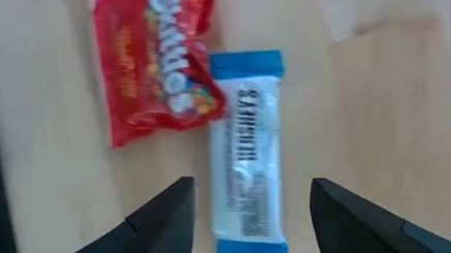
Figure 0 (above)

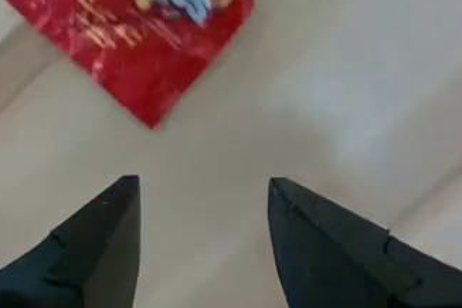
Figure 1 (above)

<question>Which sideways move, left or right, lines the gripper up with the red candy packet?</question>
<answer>left</answer>
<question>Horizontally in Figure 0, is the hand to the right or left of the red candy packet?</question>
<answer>right</answer>
